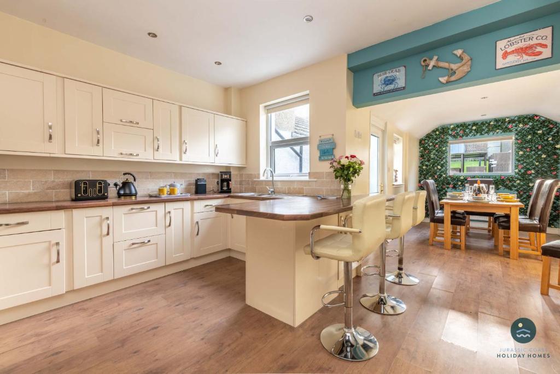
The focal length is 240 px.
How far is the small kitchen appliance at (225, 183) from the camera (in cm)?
398.6
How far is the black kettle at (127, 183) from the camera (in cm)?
286.1
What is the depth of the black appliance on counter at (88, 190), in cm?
258.6
